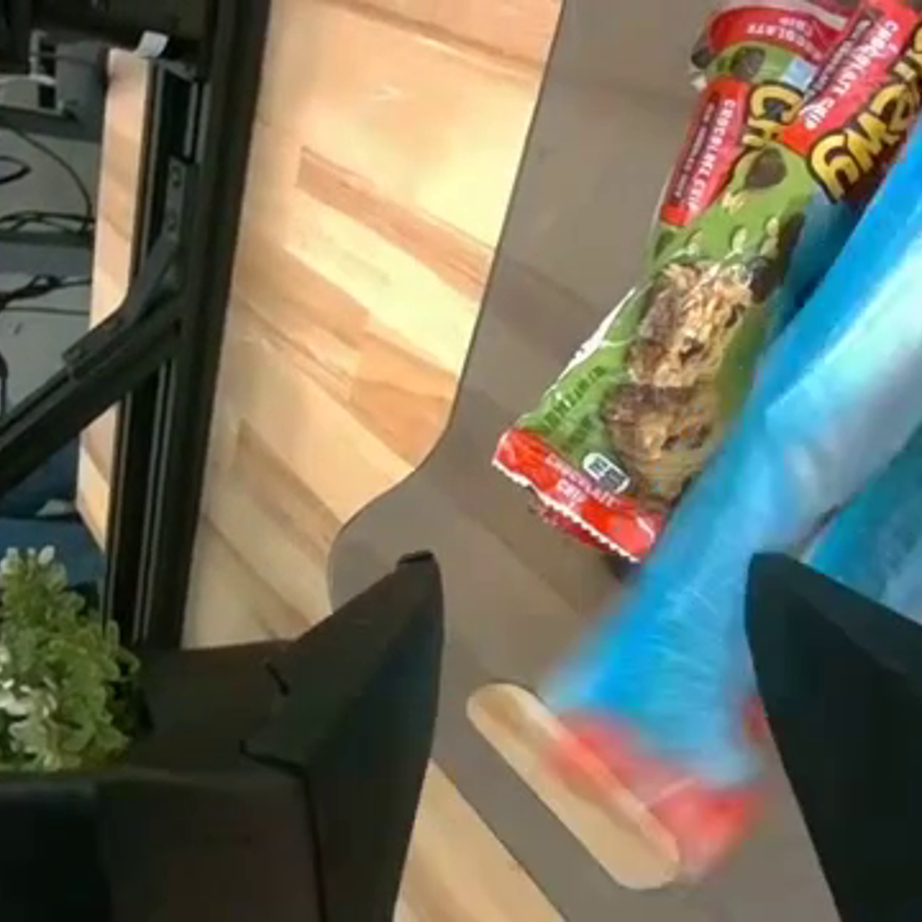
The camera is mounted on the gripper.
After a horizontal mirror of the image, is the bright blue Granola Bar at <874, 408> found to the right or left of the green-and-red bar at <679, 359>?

left

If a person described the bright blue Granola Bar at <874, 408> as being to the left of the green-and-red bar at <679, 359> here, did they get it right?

no

